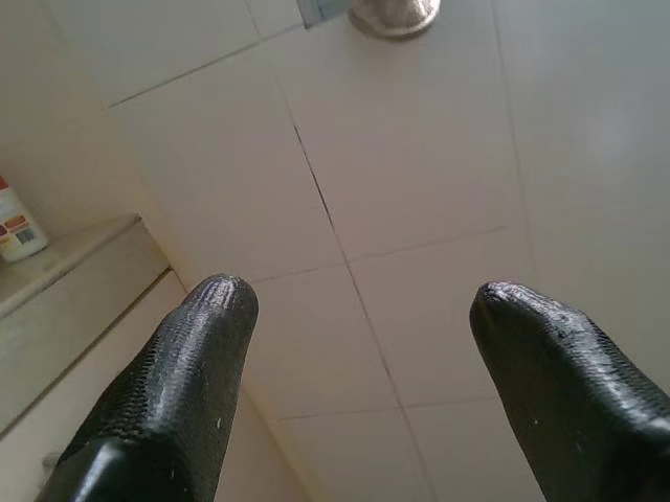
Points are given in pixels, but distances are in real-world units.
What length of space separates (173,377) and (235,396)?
1.07 inches

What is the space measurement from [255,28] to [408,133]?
17.2cm

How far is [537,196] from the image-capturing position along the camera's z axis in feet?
1.404

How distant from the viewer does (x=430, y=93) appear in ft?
1.290

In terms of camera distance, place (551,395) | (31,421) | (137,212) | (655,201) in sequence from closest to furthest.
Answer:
(551,395), (31,421), (655,201), (137,212)

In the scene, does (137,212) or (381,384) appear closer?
(137,212)

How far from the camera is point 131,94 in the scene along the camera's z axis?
1.440ft

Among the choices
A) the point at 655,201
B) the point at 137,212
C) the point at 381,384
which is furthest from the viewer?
the point at 381,384

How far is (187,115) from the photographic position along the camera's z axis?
1.445 feet

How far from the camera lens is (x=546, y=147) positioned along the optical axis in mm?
403

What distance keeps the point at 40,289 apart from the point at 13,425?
0.371ft

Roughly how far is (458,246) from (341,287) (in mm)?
147

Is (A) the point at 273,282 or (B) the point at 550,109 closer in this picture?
(B) the point at 550,109

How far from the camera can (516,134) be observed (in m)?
0.400

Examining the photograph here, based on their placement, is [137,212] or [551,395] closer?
[551,395]

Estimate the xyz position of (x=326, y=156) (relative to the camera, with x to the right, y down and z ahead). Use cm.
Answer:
(-1.3, -9.8, 44.0)

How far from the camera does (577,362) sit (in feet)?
0.214

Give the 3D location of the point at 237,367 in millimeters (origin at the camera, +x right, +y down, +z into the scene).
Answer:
(-21, 24, 88)

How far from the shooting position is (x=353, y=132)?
1.386 ft

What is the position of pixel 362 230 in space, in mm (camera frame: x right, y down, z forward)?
(27, -23, 478)

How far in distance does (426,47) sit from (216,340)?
0.372 meters

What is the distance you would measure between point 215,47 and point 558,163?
0.348m

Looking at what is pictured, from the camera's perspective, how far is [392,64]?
15.17 inches
